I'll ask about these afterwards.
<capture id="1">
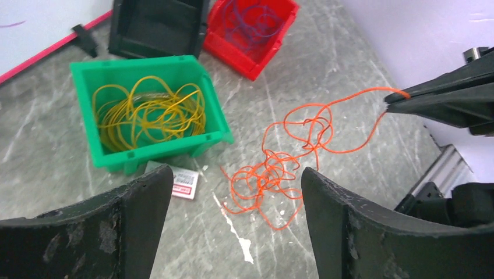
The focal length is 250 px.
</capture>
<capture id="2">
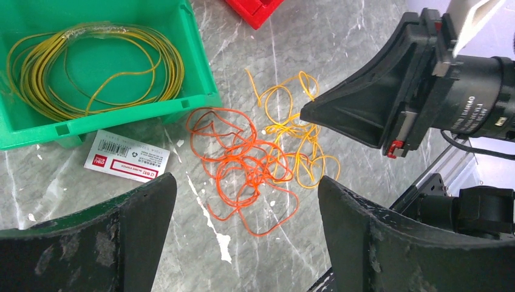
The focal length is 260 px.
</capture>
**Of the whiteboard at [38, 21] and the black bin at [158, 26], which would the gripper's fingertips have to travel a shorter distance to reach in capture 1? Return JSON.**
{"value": "whiteboard"}

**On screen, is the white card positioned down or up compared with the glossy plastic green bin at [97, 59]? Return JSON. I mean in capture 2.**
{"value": "down"}

